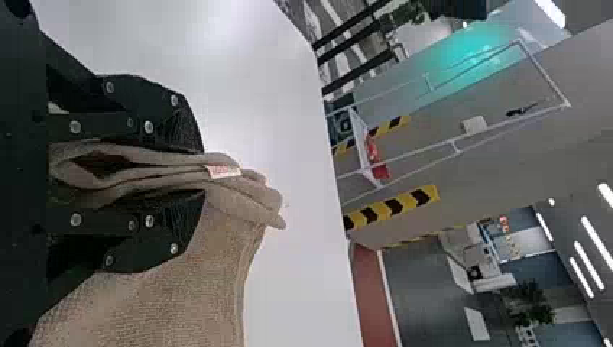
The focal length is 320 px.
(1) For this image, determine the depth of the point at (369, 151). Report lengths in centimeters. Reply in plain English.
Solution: Relative to the camera, the point at (369, 151) sits at a depth of 215.0 cm.
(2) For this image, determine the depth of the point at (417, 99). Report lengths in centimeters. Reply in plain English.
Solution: Relative to the camera, the point at (417, 99) sits at a depth of 236.9 cm.
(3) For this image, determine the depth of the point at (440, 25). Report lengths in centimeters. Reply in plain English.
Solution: Relative to the camera, the point at (440, 25) sits at a depth of 896.6 cm.
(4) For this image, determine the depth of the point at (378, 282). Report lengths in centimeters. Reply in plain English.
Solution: Relative to the camera, the point at (378, 282) sits at a depth of 288.8 cm.
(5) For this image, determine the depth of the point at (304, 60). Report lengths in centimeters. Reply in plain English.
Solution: Relative to the camera, the point at (304, 60) sits at a depth of 73.8 cm.
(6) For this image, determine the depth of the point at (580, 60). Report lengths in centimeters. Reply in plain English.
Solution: Relative to the camera, the point at (580, 60) sits at a depth of 182.7 cm.
